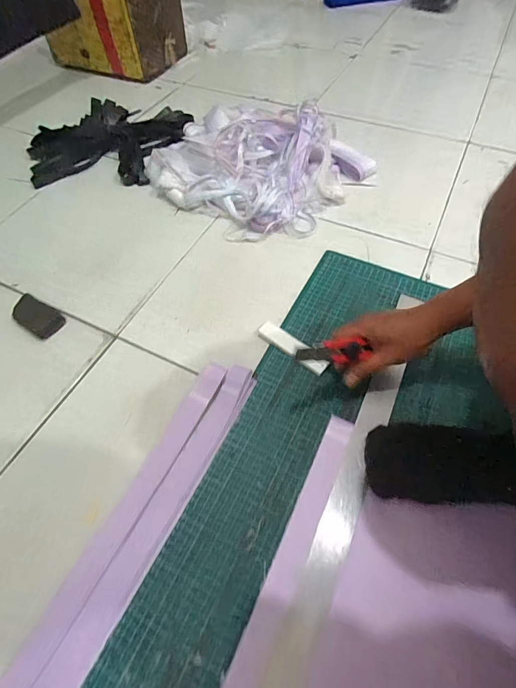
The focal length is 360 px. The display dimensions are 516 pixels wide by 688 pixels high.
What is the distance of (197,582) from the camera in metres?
0.389

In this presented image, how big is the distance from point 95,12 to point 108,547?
1187 millimetres

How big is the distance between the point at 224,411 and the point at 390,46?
1294 mm

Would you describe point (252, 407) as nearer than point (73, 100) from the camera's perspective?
Yes

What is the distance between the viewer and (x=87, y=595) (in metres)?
0.380

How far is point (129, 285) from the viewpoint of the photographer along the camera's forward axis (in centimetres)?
62.9

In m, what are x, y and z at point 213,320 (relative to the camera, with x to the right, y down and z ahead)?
(-0.073, -0.038, 0.580)

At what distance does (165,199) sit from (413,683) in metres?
0.814

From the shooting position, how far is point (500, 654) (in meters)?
0.333

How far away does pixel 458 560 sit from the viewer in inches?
15.11

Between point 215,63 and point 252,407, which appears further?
point 215,63

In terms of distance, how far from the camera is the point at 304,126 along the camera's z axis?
2.354 feet

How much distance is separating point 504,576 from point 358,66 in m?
1.323

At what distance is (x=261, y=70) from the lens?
120.3cm

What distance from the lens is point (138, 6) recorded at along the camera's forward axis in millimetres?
928

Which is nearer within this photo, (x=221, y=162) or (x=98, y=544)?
(x=98, y=544)

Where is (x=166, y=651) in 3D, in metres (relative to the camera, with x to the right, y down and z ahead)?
(-0.091, 0.304, 0.354)

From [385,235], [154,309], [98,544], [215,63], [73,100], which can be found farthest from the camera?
[215,63]

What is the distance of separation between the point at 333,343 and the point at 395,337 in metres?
0.075

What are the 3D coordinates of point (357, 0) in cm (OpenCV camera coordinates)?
(37.8, -130.0, 135.6)

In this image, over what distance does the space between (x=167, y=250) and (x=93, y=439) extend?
0.366 metres

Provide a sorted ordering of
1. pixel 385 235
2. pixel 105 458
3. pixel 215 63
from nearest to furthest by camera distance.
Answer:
pixel 105 458 < pixel 385 235 < pixel 215 63

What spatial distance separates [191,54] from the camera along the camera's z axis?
1123 millimetres
